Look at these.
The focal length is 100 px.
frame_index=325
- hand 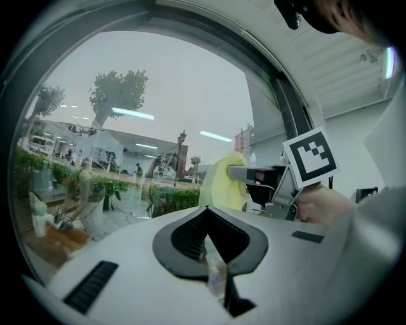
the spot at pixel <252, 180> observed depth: 6.3 inches
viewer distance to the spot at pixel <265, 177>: 5.7 inches
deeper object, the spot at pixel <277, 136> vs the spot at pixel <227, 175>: the spot at pixel <277, 136>
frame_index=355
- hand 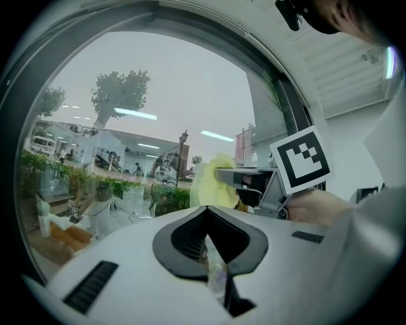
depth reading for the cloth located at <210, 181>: 7.9 inches
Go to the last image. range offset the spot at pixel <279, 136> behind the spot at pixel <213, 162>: 24.4 inches
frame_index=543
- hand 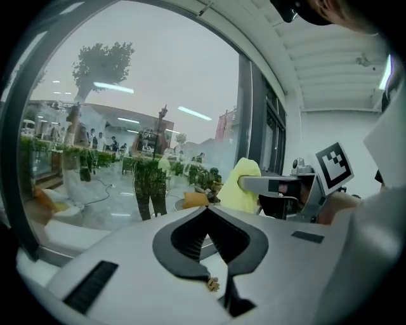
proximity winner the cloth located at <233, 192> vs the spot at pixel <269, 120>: the cloth located at <233, 192>
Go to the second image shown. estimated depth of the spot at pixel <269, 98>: 34.7 inches
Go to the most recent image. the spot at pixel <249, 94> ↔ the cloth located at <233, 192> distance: 44.2 inches
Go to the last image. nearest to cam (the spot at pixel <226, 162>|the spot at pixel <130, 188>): the spot at pixel <130, 188>
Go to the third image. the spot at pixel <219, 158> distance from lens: 35.2 inches
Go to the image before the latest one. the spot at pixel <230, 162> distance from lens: 8.0 inches
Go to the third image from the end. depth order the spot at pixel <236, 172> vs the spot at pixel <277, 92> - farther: the spot at pixel <277, 92>
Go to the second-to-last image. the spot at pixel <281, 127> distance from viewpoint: 33.1 inches
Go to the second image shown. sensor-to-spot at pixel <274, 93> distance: 36.2 inches
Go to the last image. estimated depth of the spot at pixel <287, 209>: 5.1 inches
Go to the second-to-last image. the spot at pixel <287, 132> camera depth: 31.6 inches
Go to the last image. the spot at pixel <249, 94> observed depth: 34.1 inches
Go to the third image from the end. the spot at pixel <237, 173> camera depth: 7.3 inches
